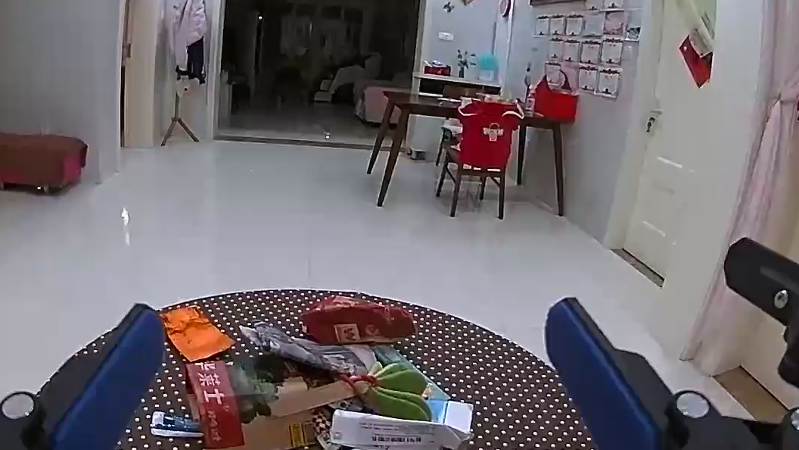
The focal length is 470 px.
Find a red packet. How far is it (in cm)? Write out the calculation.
Location: (359, 320)
Edge pixels: (302, 320), (414, 320)
Span in pixels = 414 - 302 = 112 px
Actual span ≈ 12.3 cm
Distance from the camera = focal length * actual span / span in pixels = 470 * 12.3 / 112 = 51.6 cm
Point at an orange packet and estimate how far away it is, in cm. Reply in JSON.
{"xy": [196, 332], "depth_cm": 49.3}
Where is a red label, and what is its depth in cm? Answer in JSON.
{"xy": [219, 410], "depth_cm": 33.8}
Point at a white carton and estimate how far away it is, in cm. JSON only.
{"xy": [399, 430], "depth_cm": 35.0}
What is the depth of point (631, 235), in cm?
271.6
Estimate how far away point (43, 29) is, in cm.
284.2
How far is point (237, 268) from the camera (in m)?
2.164
